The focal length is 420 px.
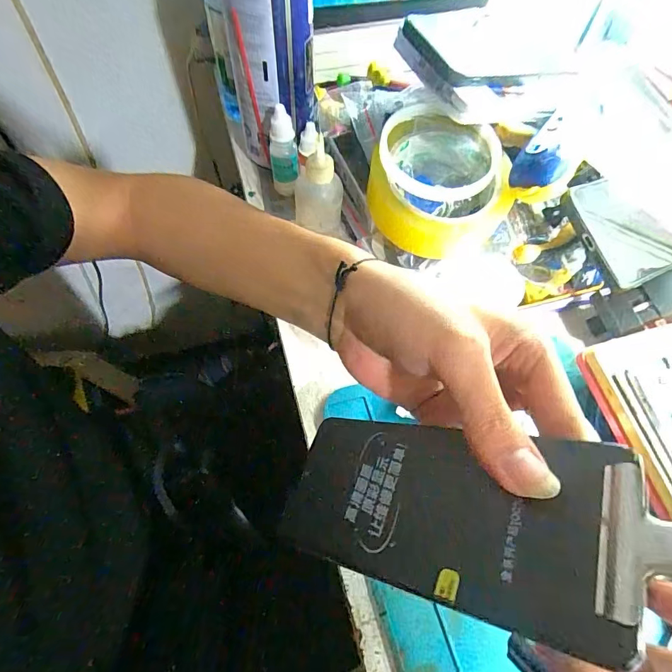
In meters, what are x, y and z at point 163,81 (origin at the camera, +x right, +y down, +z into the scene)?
(-0.233, -0.343, 0.562)

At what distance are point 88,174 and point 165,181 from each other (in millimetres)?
61

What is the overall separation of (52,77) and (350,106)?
40.3 cm

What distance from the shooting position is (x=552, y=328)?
1.090 feet

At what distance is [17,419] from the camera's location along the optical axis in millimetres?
350

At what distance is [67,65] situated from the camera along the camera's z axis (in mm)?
569

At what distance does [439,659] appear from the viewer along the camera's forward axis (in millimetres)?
230

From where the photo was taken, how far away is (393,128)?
0.31 m

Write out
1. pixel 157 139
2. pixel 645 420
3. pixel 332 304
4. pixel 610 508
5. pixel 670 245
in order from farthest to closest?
pixel 157 139 → pixel 670 245 → pixel 645 420 → pixel 332 304 → pixel 610 508

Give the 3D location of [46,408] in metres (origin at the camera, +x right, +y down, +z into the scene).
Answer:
(-0.251, 0.063, 0.361)

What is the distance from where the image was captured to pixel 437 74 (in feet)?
0.94

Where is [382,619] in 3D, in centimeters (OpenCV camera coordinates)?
(2.7, 16.1, 23.6)

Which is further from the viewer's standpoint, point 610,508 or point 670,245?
point 670,245

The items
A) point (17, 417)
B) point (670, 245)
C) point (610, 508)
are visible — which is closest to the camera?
point (610, 508)

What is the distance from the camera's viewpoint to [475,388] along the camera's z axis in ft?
0.57

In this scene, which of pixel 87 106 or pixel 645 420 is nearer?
pixel 645 420

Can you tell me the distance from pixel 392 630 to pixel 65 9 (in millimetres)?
710

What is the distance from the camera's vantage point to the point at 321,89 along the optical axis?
0.43m

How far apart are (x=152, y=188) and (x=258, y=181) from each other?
0.11 m

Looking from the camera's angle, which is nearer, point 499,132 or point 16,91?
point 499,132

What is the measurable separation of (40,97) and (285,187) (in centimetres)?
37.5

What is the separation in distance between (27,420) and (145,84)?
0.47 metres

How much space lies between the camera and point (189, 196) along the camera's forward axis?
1.060 feet
